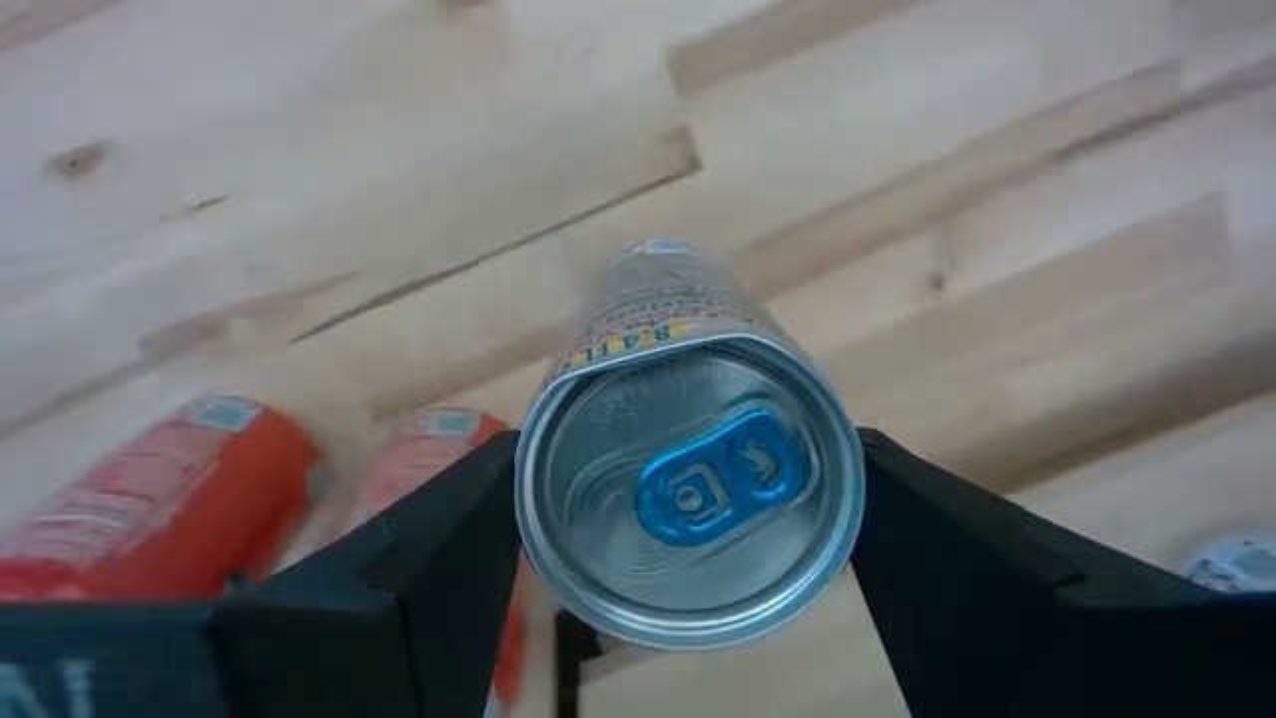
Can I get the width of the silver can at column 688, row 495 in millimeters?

50

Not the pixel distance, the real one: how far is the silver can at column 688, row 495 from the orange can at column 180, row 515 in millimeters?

169

